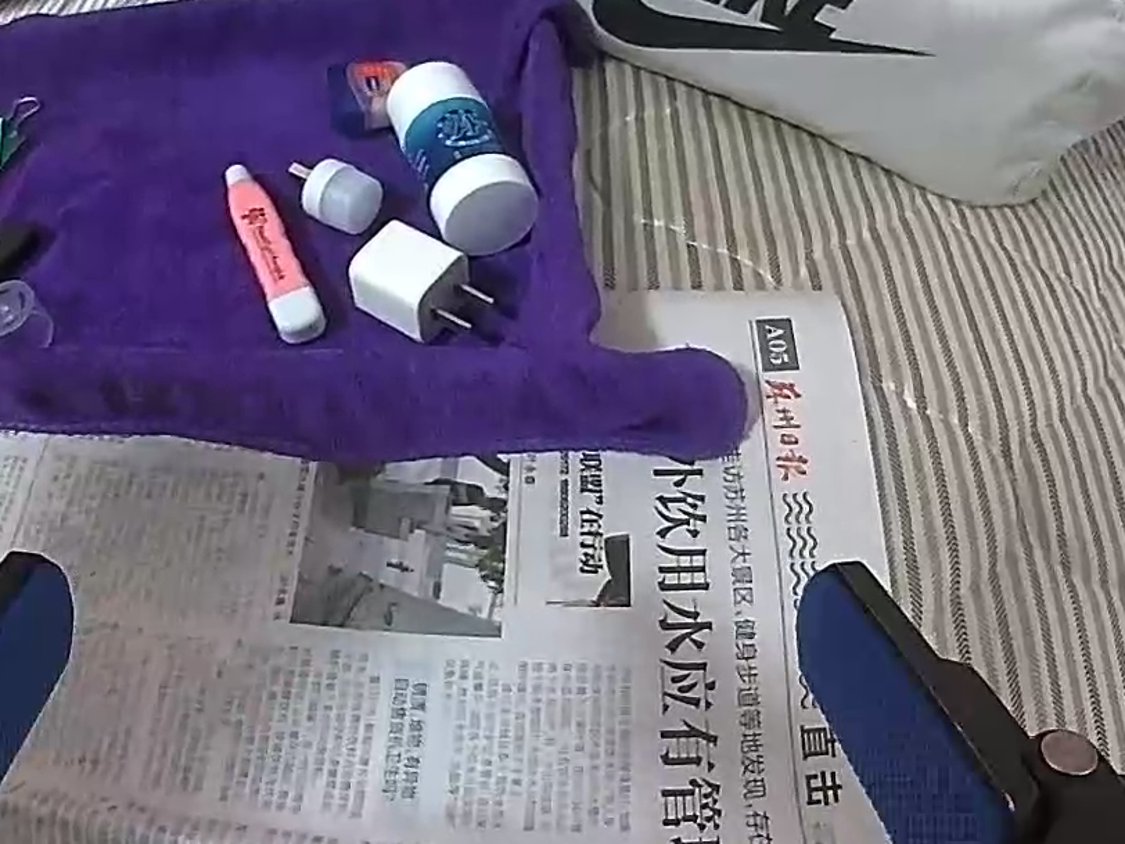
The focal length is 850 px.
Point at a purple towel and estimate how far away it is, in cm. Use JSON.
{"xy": [169, 124], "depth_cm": 36.7}
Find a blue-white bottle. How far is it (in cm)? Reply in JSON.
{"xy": [457, 154], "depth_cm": 28.9}
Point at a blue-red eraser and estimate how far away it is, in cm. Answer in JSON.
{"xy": [360, 92], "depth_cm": 33.9}
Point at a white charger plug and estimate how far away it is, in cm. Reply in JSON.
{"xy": [412, 277], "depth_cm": 26.7}
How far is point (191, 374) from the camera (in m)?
0.244
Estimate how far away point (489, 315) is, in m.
0.285
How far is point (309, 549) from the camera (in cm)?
24.6
